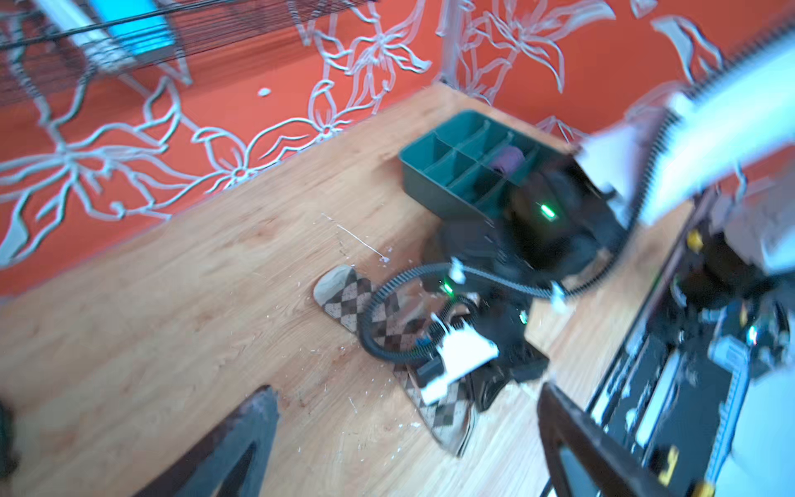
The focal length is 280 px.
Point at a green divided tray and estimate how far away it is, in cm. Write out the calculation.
Pixel: (462, 138)
Endpoints: (426, 207), (507, 127)
Apparent size = sqrt((507 - 426)**2 + (207 - 127)**2) = 114 px
Actual size ~ 24.5 cm
Depth = focal length * actual size / apparent size = 280 * 24.5 / 114 = 60.2 cm
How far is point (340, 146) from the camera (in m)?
0.689
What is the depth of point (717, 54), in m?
0.494
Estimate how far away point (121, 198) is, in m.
0.503
